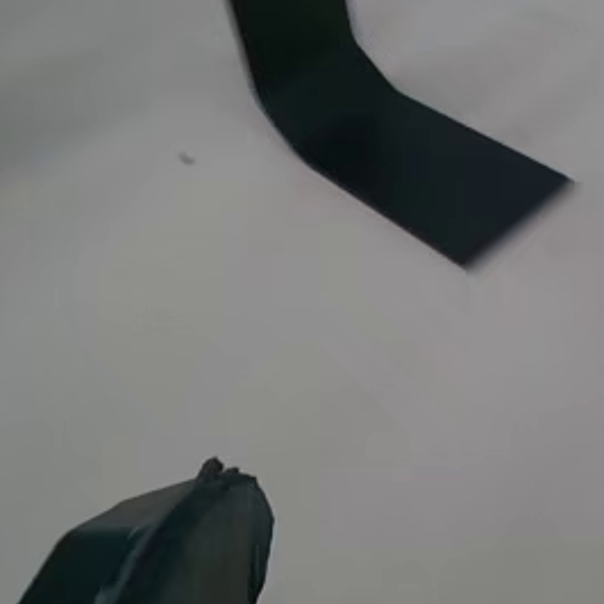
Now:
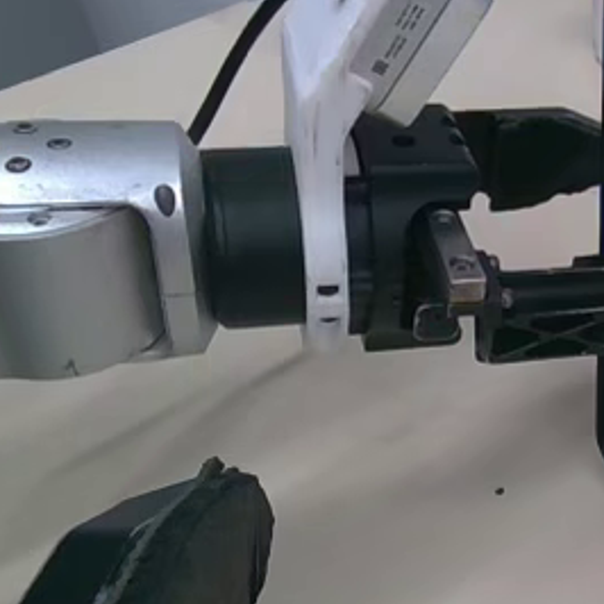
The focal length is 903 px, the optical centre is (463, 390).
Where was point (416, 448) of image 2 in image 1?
[116, 139]
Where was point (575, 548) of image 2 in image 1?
[249, 189]
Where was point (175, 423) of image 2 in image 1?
out of view
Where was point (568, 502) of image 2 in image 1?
[245, 159]
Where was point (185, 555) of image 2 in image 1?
on the gripper
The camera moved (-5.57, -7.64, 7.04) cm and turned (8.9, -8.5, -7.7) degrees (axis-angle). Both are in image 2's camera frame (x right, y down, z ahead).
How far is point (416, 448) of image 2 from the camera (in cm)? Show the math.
Match in image 1: (116, 139)
Lens distortion: small
Corrected for the turn = (116, 139) rotated by (-8.9, 8.5, 7.7) degrees = (295, 260)
Parallax in y = 260 - 448 = -188 px
Pixels from centre = 260 - 390 = -130 px
Depth = (focal length × move down - pixels from centre × move ahead) / parallax = (903 × (-7.64) - (-130) × 7.04) / (-188) = (-6898.92 - (-915.2)) / (-188) = -5983.72 / (-188) = 31.8 cm
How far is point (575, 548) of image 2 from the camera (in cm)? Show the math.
Match in image 1: (249, 189)
Lens distortion: small
Corrected for the turn = (249, 189) rotated by (-8.9, 8.5, 7.7) degrees = (408, 318)
Parallax in y = 318 - 548 = -230 px
Pixels from centre = 318 - 390 = -72 px
Depth = (focal length × move down - pixels from centre × move ahead) / parallax = (903 × (-7.64) - (-72) × 7.04) / (-230) = (-6898.92 - (-506.88)) / (-230) = -6392.04 / (-230) = 27.8 cm
